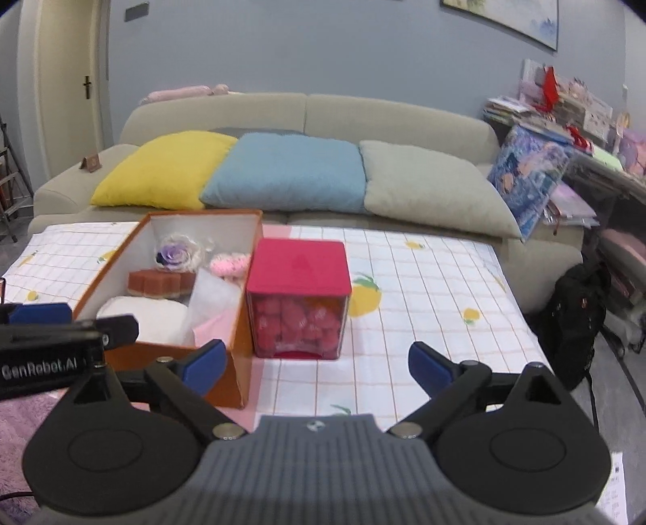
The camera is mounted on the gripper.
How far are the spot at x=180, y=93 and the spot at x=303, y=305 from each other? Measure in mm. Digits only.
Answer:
1511
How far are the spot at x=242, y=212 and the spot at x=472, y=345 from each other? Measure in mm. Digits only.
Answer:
432
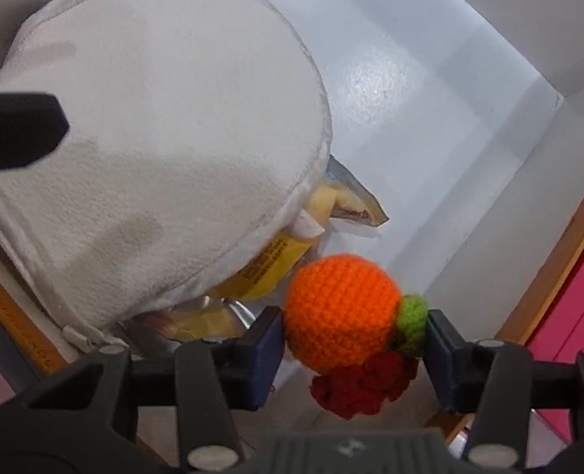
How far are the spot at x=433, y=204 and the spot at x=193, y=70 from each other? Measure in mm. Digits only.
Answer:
146
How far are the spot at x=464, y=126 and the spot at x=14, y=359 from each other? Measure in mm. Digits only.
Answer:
276
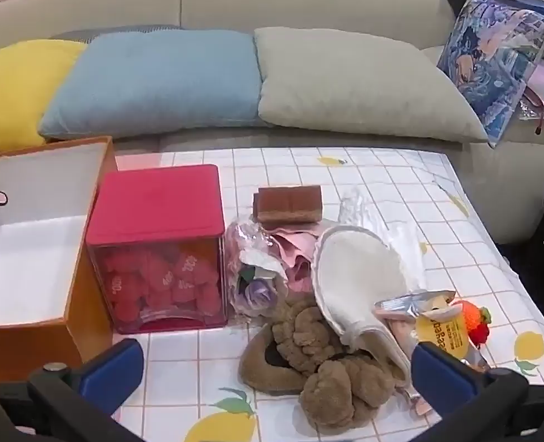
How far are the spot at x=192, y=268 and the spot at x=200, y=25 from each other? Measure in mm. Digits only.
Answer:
1105
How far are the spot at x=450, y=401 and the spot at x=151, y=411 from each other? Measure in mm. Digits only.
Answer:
292
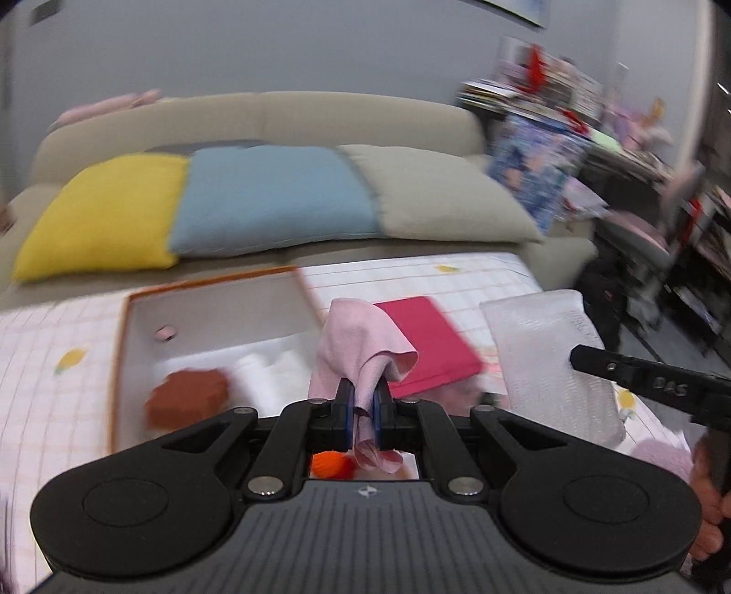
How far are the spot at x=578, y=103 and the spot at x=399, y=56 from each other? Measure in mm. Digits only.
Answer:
972
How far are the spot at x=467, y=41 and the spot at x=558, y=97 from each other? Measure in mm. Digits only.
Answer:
535
